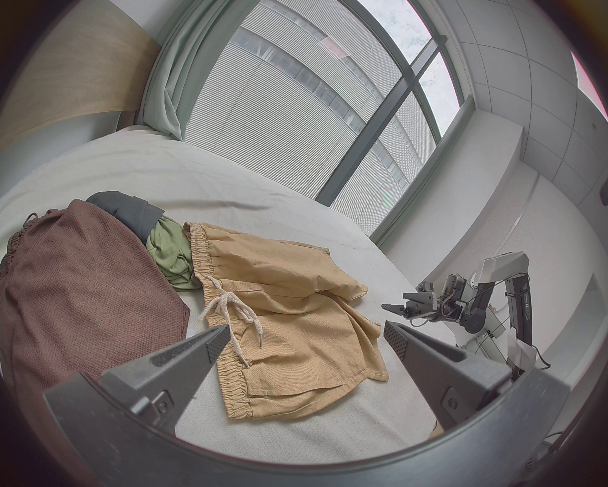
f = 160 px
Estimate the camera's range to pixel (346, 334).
0.30 m
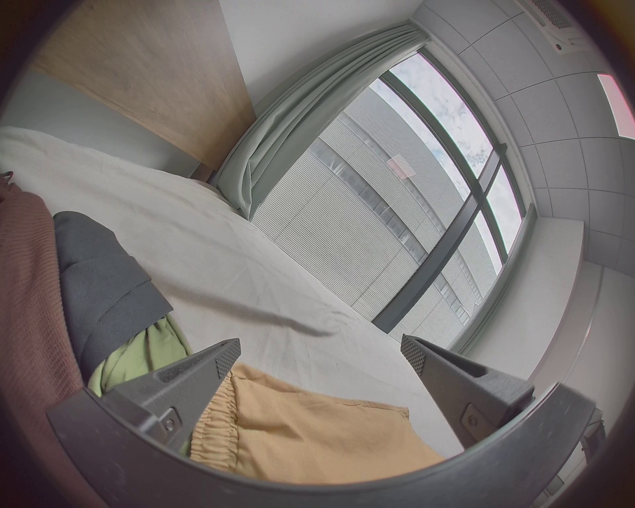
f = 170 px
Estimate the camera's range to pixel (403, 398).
0.38 m
